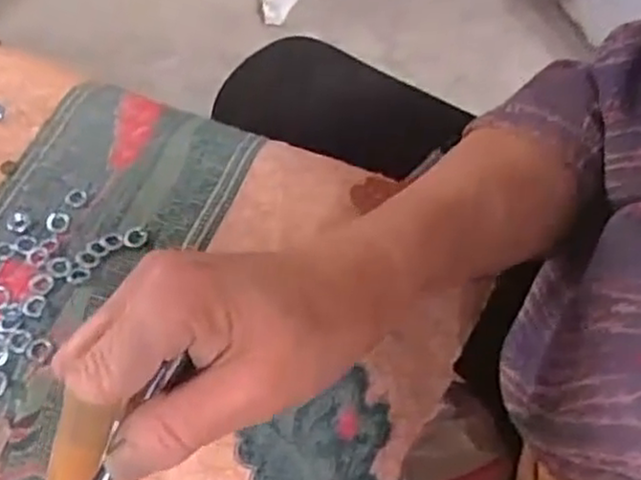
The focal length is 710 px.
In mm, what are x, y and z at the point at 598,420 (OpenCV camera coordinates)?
(103, 68, 298)

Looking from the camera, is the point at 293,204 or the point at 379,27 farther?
the point at 379,27

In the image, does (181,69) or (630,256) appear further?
(181,69)

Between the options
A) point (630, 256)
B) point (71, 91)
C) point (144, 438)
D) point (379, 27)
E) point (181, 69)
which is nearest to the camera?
point (144, 438)

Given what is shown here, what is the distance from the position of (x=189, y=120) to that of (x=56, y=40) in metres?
1.095

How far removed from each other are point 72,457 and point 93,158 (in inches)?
9.66

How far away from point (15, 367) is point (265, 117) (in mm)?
322

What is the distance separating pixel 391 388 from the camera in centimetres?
39.5

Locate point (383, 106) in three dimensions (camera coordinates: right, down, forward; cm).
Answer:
(4.6, -10.5, 57.1)

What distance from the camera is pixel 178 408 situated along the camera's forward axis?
23.1 cm

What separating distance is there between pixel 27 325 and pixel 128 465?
16.6 cm

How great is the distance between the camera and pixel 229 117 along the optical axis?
0.602 metres

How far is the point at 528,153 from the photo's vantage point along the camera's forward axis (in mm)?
352

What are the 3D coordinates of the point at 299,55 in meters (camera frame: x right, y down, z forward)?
(-0.018, -0.143, 0.554)

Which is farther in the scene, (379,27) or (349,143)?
(379,27)

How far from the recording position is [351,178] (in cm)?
45.0

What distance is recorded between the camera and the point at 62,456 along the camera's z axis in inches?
8.83

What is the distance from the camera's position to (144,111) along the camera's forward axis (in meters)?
0.463

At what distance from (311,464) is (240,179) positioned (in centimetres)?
17.0

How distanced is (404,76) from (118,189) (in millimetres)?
1010

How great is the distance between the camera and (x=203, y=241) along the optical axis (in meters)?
0.405

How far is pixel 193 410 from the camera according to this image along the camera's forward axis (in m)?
0.232

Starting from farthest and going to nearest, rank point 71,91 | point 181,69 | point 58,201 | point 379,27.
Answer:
point 379,27 > point 181,69 > point 71,91 > point 58,201
